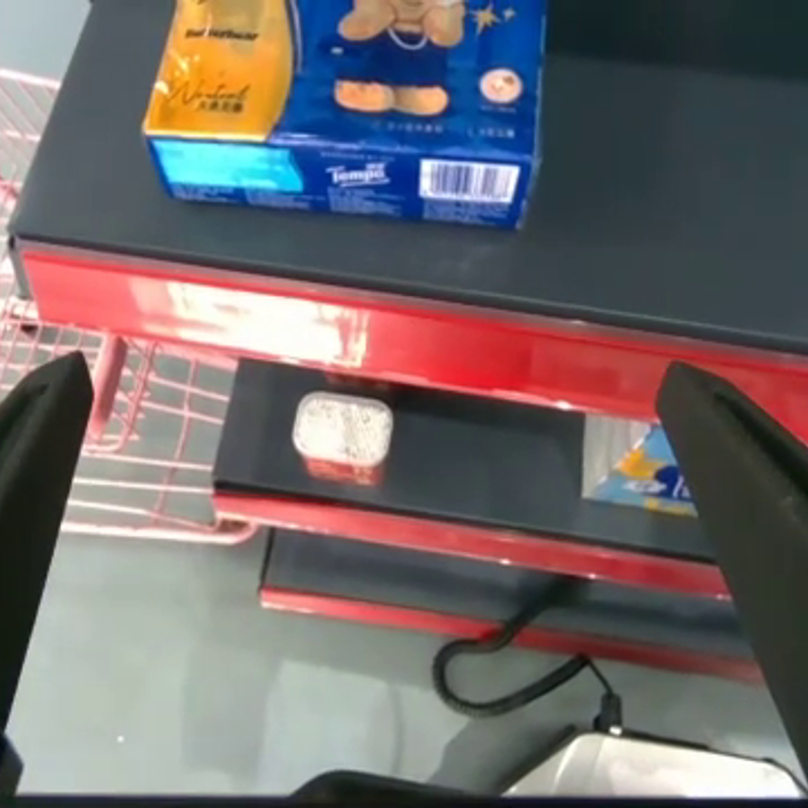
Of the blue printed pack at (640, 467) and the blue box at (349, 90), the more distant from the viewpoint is the blue printed pack.
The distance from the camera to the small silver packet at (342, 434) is 68 cm.
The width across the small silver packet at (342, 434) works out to 9 cm.
